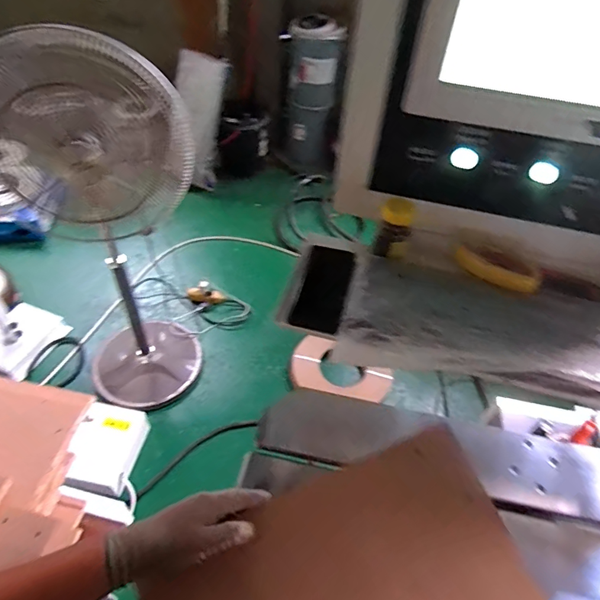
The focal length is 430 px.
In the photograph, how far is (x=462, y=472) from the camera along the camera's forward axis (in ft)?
1.907

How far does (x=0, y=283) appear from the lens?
5.440 ft

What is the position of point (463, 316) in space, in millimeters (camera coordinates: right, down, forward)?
(236, 24, 626)

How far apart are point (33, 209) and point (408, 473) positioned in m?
1.889

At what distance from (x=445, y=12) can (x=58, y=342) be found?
1.660m

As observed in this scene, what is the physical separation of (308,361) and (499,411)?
0.818 meters

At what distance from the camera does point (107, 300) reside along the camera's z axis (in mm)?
1783

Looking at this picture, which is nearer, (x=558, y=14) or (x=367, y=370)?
(x=558, y=14)

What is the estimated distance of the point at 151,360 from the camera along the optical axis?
161.7 cm

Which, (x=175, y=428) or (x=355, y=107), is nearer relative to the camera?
(x=355, y=107)

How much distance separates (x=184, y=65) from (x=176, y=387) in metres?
1.654

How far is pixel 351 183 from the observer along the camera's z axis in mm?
709

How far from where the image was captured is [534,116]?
1.897 feet

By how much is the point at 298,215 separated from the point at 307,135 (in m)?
0.601

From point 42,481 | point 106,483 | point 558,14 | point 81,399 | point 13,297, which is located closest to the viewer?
point 558,14

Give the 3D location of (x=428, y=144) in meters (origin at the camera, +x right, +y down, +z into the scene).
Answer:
(0.189, -0.230, 0.639)

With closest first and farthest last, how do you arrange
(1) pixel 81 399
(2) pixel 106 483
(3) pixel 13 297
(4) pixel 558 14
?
(4) pixel 558 14
(1) pixel 81 399
(2) pixel 106 483
(3) pixel 13 297

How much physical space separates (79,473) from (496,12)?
1484 millimetres

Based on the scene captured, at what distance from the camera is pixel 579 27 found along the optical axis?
526 millimetres

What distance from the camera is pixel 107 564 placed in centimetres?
43.4

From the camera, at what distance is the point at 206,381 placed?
1.666m

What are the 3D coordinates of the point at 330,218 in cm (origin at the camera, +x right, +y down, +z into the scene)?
(17.1, -45.9, 242.8)
